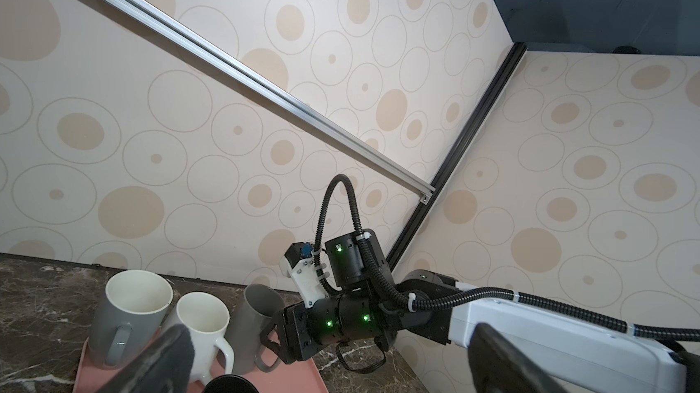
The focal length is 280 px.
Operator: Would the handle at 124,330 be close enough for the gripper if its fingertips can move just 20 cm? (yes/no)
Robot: no
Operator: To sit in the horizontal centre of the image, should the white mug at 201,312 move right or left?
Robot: right
